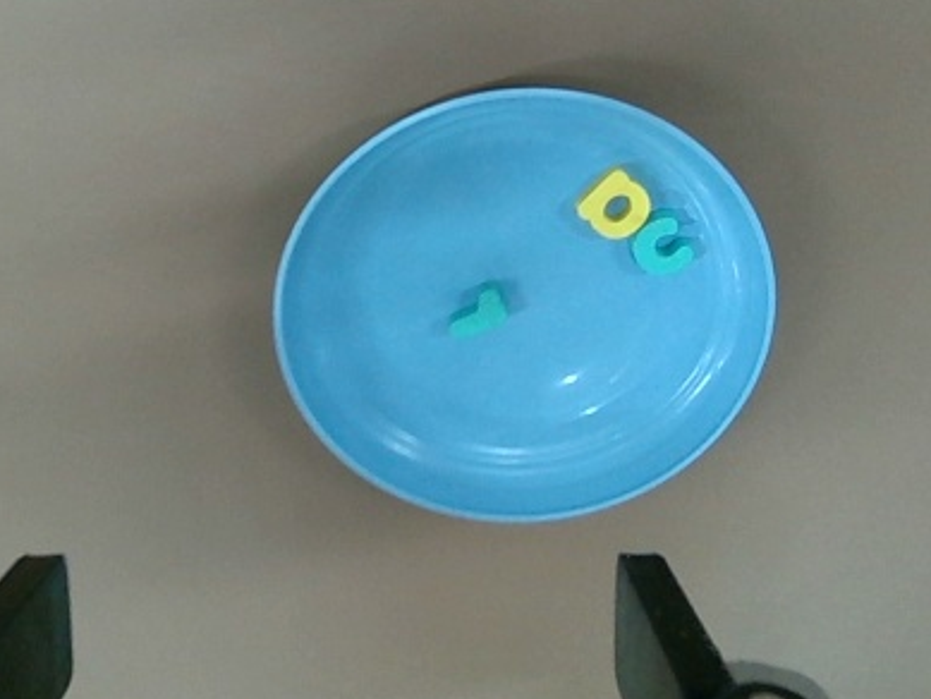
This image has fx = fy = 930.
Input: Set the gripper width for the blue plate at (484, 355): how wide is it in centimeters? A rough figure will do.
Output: 20 centimeters
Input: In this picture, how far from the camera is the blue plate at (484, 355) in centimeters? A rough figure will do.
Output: 40 centimeters
